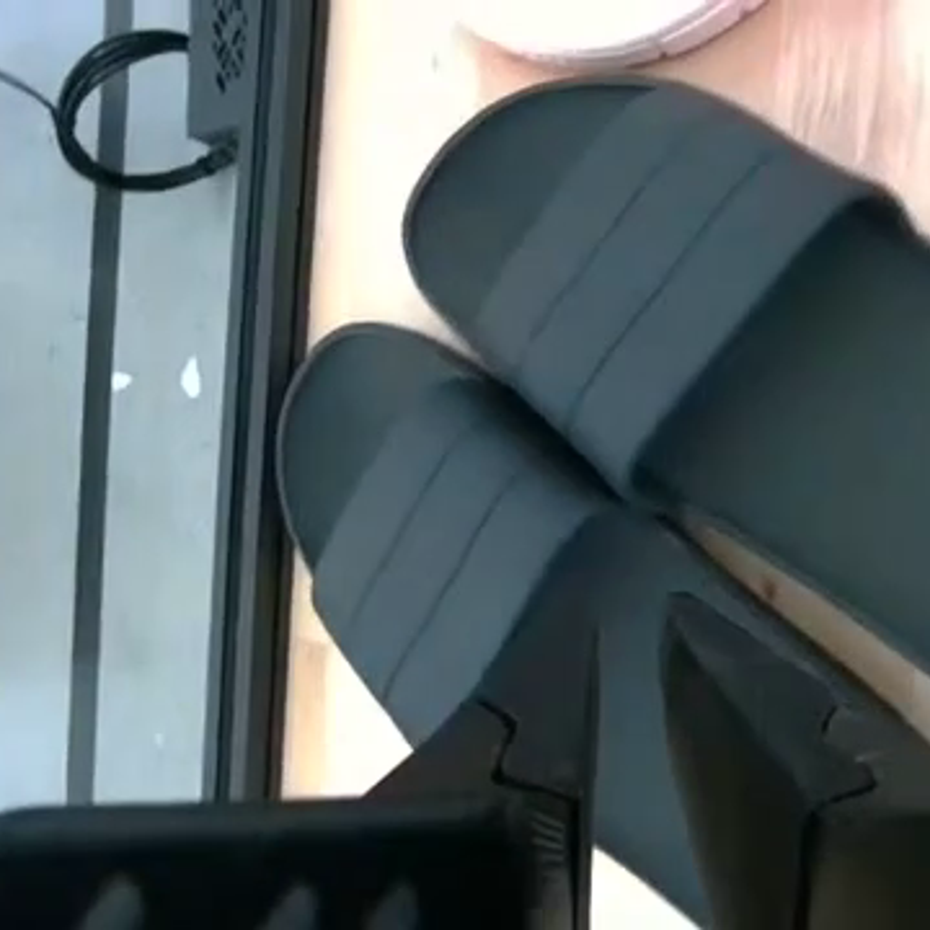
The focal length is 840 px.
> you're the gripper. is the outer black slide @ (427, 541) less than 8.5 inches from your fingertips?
yes
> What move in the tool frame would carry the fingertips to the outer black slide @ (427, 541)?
left: 1.6 inches, then down: 1.3 inches, then forward: 3.8 inches
